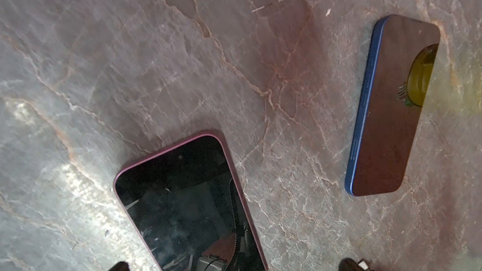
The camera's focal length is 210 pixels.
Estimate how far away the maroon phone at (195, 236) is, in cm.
14.9
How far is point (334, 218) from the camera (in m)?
0.209
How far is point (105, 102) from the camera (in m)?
0.124
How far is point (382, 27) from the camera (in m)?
0.166
